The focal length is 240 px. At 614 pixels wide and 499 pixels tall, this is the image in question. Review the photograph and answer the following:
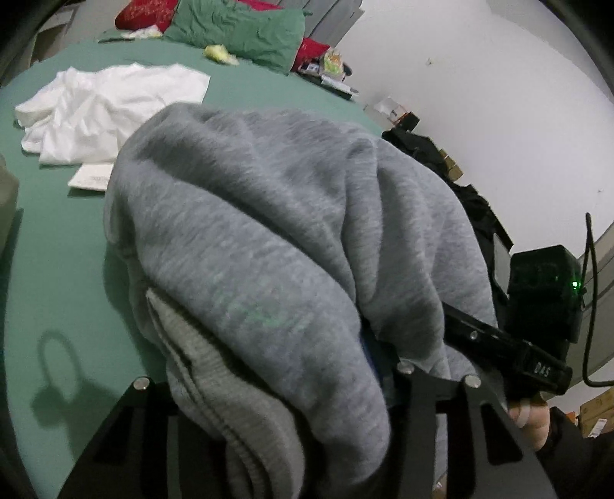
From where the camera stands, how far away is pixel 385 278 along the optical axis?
10.1cm

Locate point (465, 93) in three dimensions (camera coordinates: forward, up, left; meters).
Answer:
(1.373, 1.563, -1.507)

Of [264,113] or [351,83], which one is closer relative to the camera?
[264,113]

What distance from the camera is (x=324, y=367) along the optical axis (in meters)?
0.07

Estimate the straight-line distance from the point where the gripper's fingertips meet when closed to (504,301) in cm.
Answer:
57.8

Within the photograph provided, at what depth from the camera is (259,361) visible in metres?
0.07

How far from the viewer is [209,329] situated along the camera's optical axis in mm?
72

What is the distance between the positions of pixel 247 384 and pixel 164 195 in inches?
3.02

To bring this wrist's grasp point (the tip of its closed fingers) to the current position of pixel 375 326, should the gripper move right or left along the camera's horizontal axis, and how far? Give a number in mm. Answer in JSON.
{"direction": "right", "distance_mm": 32}

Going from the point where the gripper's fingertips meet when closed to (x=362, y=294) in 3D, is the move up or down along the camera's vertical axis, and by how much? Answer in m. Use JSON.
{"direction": "up", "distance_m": 0.021}

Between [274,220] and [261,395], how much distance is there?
0.200 ft

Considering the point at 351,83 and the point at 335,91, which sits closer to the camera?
the point at 335,91

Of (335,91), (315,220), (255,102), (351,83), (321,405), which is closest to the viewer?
(321,405)

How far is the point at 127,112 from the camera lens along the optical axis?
0.15 metres

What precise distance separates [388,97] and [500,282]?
2.06 m

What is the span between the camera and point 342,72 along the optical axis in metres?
1.00

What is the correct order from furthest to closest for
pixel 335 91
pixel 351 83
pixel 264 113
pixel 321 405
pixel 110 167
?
pixel 351 83 > pixel 335 91 > pixel 110 167 > pixel 264 113 > pixel 321 405

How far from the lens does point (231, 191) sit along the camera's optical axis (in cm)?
8.4

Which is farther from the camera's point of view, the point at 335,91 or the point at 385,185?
the point at 335,91

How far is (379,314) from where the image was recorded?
9.9 centimetres

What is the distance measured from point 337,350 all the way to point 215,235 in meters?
0.05

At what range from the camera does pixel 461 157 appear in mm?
1569

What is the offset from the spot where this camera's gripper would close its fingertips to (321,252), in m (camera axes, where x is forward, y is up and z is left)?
(-0.043, 0.038, -0.007)

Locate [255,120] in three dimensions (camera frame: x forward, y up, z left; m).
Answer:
(0.111, 0.077, 0.027)

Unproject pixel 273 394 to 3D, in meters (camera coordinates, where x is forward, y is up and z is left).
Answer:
(0.069, -0.044, 0.010)

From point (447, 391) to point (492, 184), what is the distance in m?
2.10

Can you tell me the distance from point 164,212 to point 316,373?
77 mm
